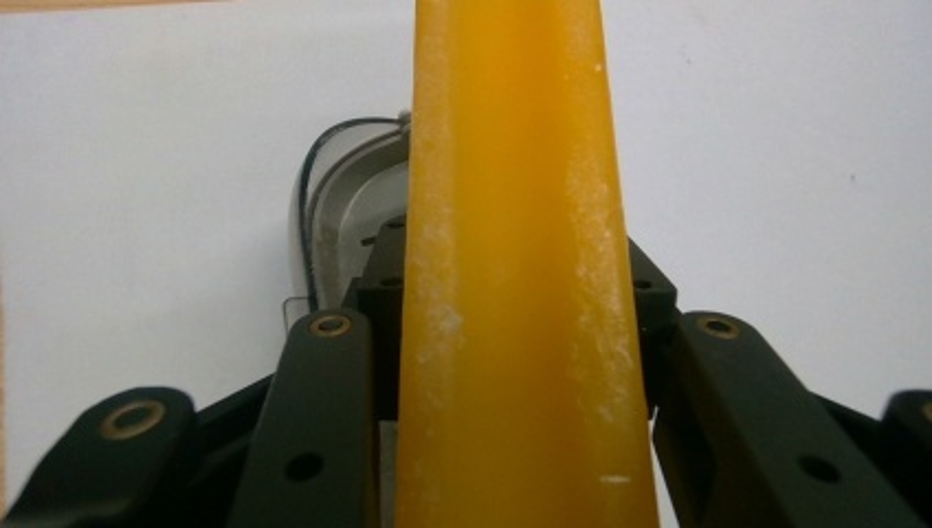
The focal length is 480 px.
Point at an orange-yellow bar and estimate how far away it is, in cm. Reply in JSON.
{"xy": [522, 423], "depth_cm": 6.8}
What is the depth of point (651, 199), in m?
0.21
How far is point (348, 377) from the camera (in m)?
0.07
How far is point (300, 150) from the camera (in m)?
0.18
